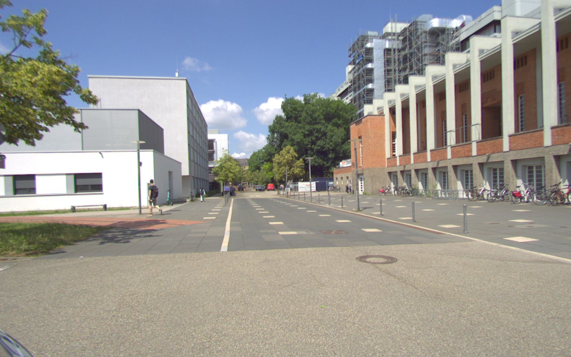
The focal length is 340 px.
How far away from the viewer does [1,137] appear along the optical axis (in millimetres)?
7787

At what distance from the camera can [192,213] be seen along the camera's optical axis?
2016cm

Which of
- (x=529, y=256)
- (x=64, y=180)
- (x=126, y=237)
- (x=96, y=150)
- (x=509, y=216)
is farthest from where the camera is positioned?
(x=96, y=150)

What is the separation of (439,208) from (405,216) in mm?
4103

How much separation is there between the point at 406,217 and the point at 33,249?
13115 mm

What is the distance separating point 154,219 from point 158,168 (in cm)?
1422

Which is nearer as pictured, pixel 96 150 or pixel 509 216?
pixel 509 216

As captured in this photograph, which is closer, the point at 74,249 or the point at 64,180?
the point at 74,249

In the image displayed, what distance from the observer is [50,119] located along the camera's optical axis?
30.6ft

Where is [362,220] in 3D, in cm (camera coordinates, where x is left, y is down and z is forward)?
(-333, 176, 1458)

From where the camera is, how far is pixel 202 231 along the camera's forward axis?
1131 cm

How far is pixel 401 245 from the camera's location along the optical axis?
831 cm

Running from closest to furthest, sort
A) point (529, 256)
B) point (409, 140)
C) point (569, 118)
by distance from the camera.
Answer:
point (529, 256) < point (569, 118) < point (409, 140)

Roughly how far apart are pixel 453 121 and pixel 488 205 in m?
10.5

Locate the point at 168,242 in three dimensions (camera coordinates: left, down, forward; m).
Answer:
(3.12, 1.67, 9.15)

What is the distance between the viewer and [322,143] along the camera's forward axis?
66.5 meters

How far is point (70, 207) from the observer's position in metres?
26.5

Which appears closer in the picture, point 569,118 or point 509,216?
point 509,216

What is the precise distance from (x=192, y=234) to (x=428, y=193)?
976 inches

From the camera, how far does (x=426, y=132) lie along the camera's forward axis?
30.6 meters

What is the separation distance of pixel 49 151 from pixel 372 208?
2602cm

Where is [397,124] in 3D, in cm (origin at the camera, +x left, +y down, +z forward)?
(-1194, -558, 3627)

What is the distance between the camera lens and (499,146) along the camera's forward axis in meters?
22.2
